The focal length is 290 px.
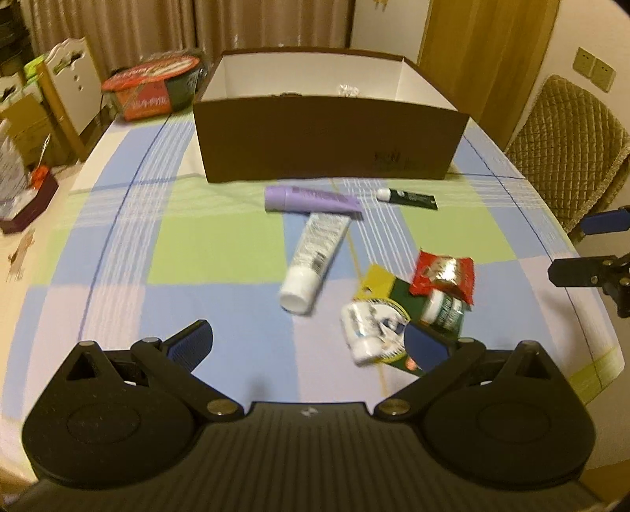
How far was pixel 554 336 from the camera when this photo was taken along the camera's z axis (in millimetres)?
246

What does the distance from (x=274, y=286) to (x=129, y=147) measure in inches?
14.74

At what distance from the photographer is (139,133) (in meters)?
0.441

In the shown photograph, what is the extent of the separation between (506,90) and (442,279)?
37.37 inches

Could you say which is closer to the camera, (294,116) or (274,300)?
(274,300)

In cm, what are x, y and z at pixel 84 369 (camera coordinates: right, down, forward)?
(-7.2, 3.8, 6.8)

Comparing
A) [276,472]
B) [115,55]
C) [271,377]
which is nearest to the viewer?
[276,472]

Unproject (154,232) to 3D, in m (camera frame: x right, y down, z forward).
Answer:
(-0.179, -0.022, 0.307)

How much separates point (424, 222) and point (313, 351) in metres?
0.209

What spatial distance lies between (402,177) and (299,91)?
27.0 centimetres

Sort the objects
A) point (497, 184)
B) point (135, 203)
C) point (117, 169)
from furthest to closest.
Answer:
point (497, 184)
point (117, 169)
point (135, 203)

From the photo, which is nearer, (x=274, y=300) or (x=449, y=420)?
(x=449, y=420)

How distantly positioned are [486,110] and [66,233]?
3.907 ft

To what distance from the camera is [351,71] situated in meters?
0.470

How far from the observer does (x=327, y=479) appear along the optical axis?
0.131ft

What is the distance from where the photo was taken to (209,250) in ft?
0.974

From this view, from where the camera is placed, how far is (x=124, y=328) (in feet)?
0.765

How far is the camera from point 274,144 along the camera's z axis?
0.328 metres

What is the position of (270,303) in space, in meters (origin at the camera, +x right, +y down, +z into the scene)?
(-0.036, 0.047, 0.264)

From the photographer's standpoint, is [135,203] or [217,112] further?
[135,203]

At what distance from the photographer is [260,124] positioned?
0.305 m

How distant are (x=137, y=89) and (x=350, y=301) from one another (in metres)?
0.500

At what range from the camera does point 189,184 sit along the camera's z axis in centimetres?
36.0
